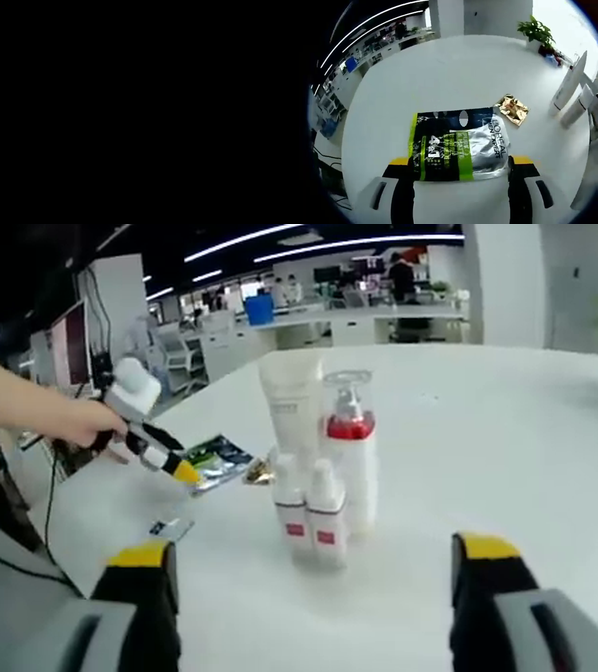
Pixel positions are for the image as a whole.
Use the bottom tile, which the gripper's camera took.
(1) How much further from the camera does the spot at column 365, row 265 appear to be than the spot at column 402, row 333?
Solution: 43.3 in
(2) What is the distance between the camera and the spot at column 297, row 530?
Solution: 9.3 in
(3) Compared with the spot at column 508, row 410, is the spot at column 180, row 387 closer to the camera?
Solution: no
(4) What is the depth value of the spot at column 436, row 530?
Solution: 10.4 in
